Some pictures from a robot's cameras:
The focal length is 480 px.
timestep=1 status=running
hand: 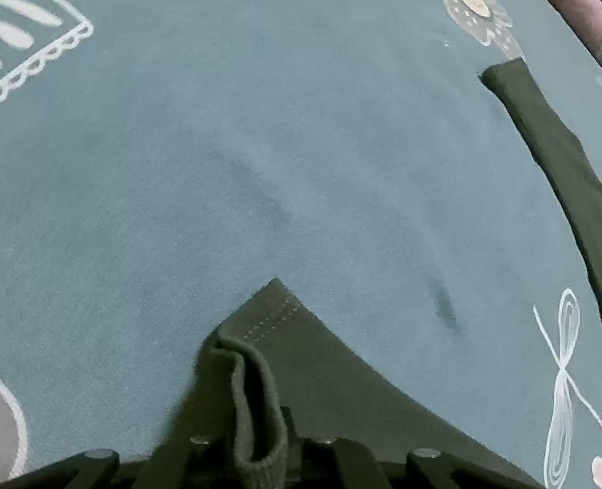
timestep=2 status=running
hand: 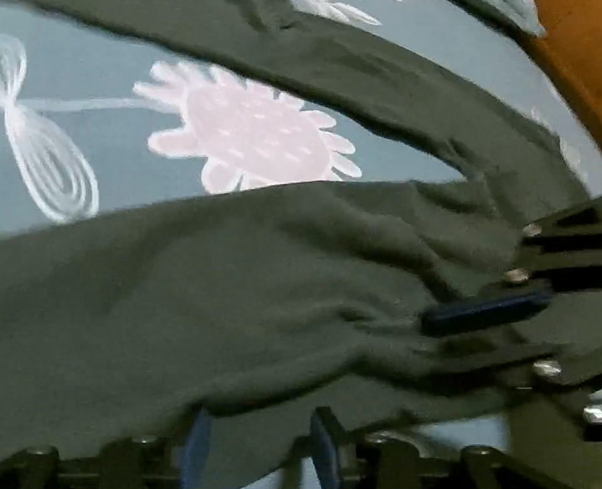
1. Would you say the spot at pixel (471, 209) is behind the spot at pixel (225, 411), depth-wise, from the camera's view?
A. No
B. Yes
B. Yes
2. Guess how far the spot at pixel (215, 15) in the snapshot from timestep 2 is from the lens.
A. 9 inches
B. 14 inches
B. 14 inches
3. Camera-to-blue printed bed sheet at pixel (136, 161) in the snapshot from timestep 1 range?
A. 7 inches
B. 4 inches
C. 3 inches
A. 7 inches
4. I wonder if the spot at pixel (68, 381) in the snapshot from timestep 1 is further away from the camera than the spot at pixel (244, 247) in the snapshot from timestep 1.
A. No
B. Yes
A. No
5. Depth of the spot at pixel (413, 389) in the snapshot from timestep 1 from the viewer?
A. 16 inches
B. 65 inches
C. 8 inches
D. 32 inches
C. 8 inches
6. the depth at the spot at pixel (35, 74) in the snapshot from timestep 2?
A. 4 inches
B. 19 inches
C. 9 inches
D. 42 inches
C. 9 inches
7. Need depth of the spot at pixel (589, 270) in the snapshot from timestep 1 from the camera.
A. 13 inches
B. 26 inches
A. 13 inches
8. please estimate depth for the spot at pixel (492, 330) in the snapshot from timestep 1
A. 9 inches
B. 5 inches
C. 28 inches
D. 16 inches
A. 9 inches
